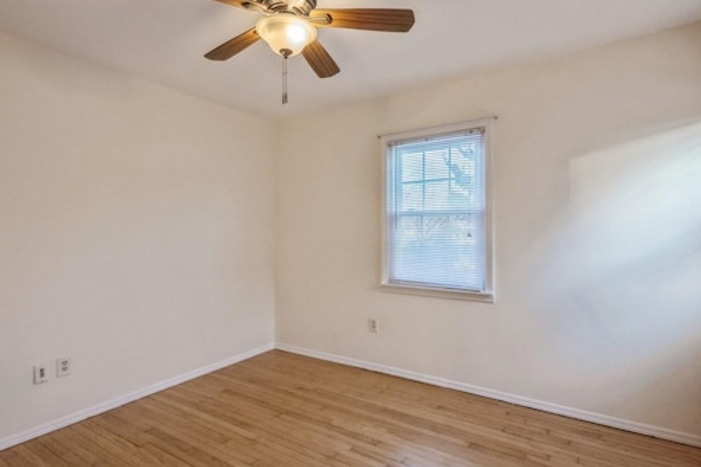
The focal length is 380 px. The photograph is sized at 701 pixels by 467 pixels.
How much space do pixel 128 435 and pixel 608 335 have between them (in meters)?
3.11

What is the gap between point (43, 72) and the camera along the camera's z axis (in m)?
2.42

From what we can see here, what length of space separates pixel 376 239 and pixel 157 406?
2149 mm

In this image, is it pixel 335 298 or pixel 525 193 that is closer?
pixel 525 193

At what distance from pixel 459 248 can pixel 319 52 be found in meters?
1.84

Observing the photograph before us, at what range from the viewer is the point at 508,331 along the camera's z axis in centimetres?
285

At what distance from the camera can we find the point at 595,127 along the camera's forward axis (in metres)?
2.50

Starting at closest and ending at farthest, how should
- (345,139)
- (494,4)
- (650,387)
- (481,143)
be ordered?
(494,4) → (650,387) → (481,143) → (345,139)

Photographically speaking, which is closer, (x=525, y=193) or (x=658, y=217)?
(x=658, y=217)

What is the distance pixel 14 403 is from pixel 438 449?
256 centimetres

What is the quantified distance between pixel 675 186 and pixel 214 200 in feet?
11.3

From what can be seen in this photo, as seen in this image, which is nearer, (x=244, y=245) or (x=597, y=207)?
(x=597, y=207)

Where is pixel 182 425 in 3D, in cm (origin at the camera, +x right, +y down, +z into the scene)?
(-110, 126, 253)

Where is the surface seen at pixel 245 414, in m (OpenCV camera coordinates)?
(-0.73, 1.25, 2.67)

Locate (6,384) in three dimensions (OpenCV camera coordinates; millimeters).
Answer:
(-2064, 900, 2303)

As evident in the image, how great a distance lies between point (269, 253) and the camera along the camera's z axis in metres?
4.09

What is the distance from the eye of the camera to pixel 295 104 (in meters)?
3.61

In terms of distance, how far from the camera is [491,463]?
6.93 feet

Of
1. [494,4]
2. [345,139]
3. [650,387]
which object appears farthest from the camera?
[345,139]

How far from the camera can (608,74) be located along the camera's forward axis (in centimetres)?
245

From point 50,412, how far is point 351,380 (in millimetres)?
2101

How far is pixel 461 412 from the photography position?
8.88 feet

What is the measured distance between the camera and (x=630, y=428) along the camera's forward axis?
7.97 feet
